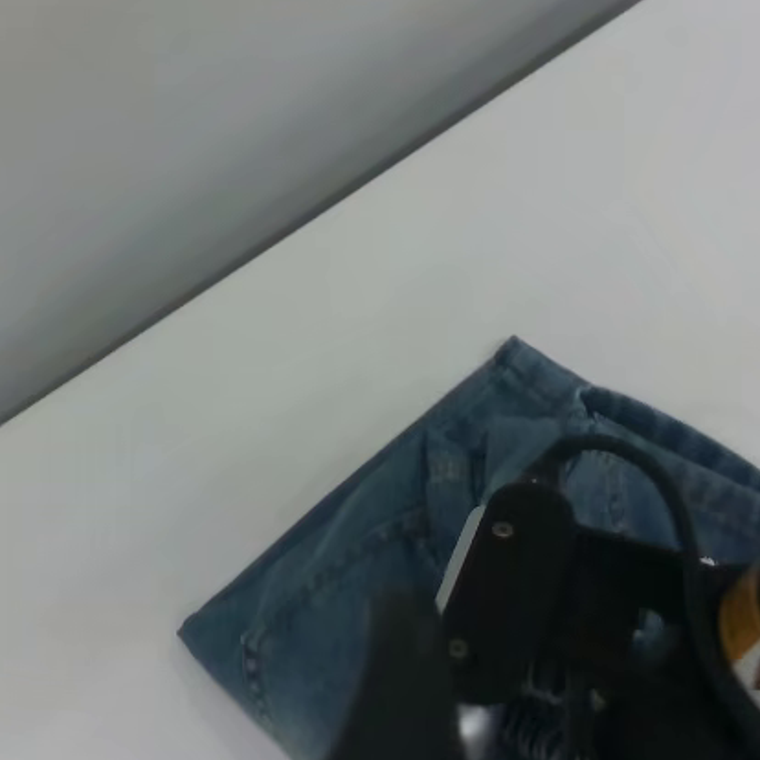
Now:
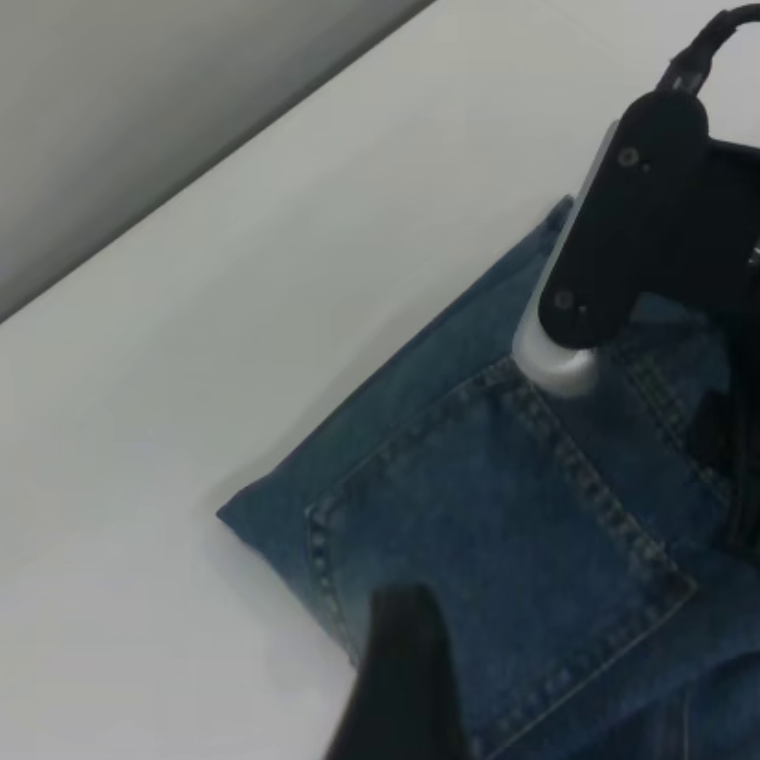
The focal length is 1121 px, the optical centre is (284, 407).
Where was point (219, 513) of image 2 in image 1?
[179, 632]
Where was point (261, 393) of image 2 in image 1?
[225, 512]
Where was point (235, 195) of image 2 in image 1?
[209, 329]
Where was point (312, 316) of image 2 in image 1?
[276, 443]
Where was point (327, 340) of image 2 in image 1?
[288, 465]
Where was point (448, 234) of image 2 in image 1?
[402, 373]
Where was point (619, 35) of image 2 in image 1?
[558, 205]
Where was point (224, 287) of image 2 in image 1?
[196, 413]
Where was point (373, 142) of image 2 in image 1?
[337, 288]
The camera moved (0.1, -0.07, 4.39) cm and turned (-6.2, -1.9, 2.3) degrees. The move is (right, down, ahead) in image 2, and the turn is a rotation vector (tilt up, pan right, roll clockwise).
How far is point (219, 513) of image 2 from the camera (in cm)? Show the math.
Match in image 1: (179, 632)
Lens distortion: small
Corrected for the turn = (179, 632) rotated by (6.2, 1.9, -2.3) degrees = (224, 511)
Parallax in x = 224 − 219 = 5 px, too small to triangulate
Depth ≈ 48.6 cm
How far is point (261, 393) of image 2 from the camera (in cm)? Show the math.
Match in image 1: (225, 512)
Lens distortion: small
Corrected for the turn = (225, 512) rotated by (6.2, 1.9, -2.3) degrees = (264, 392)
Parallax in x = 264 − 261 = 3 px, too small to triangulate
Depth ≈ 51.4 cm
